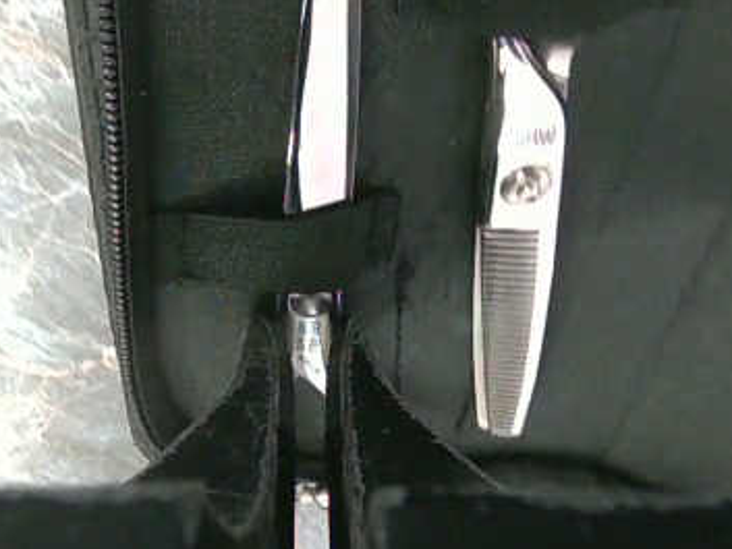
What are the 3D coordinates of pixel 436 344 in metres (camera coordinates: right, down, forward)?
(0.014, 0.014, 0.166)

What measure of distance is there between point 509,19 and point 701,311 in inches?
3.27

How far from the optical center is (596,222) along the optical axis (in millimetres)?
147

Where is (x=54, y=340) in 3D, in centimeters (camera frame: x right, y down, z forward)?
(-6.0, 1.3, 15.4)

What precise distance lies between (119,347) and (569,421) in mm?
100

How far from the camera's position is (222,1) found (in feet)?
0.362

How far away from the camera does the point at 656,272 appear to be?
0.515 feet

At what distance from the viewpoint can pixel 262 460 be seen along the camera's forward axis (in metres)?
0.087

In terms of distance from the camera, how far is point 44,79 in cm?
11.5

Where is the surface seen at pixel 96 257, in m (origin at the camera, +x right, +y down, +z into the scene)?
(-0.047, -0.003, 0.141)

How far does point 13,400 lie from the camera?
0.541 feet

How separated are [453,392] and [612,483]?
0.182 ft

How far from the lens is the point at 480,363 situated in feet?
0.547

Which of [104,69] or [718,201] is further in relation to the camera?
[718,201]

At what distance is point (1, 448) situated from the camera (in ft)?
0.576

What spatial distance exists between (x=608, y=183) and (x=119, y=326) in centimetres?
9.0

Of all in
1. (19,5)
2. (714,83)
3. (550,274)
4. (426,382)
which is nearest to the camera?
(19,5)

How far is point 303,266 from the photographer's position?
135 mm

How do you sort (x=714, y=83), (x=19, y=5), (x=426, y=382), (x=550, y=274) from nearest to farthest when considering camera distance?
1. (x=19, y=5)
2. (x=714, y=83)
3. (x=550, y=274)
4. (x=426, y=382)

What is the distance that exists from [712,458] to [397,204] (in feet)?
0.370

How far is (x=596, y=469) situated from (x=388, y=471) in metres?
0.129

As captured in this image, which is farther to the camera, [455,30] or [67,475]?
[67,475]
